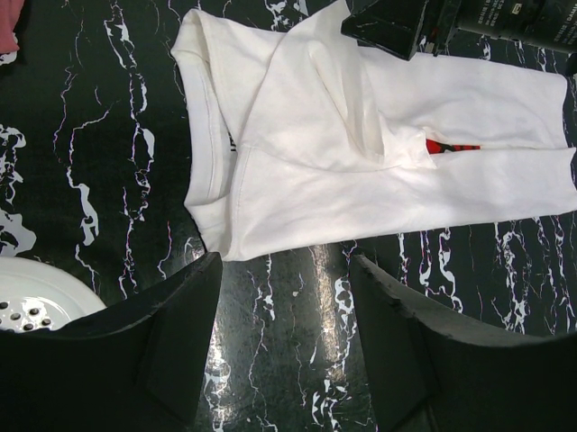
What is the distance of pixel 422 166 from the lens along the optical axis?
1.466 ft

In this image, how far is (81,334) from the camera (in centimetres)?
6.2

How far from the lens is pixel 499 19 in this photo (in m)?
0.28

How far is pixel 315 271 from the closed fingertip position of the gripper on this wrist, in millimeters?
244

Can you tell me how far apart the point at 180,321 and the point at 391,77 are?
0.42 metres

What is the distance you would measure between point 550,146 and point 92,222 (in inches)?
26.67

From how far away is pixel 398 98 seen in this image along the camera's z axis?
44.4 centimetres

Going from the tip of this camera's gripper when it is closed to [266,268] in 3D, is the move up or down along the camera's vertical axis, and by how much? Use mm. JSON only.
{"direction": "down", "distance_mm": 32}

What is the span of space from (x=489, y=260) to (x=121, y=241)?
1.614 ft

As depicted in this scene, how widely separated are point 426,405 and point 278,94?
0.34 meters

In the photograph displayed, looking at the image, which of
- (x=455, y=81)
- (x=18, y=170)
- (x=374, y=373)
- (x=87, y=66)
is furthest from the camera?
(x=455, y=81)

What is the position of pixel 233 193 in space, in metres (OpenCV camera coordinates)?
(-0.054, -0.024, 0.335)

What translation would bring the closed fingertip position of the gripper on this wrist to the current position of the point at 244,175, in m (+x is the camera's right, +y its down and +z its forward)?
(-0.042, -0.062, 0.192)

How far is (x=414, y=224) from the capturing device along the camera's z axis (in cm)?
43.3

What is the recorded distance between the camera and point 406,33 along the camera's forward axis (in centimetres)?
31.0

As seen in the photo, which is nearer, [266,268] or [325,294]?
[266,268]

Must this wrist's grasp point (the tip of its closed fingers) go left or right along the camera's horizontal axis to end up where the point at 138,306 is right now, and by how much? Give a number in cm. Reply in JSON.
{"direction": "left", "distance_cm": 3.6}

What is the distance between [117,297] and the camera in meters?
0.30

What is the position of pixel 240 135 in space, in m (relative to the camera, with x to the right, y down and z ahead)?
(-0.049, -0.084, 0.350)

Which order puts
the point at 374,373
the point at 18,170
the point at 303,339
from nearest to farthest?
the point at 374,373, the point at 18,170, the point at 303,339

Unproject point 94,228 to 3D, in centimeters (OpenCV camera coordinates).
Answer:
(-16.7, 0.8, 29.8)

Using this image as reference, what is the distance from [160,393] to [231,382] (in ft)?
0.94

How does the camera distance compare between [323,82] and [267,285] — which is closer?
[267,285]

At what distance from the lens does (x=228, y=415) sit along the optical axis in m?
0.34

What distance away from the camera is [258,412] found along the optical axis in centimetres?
35.2

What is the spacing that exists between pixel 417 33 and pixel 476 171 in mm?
271

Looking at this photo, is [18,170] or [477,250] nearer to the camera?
[18,170]
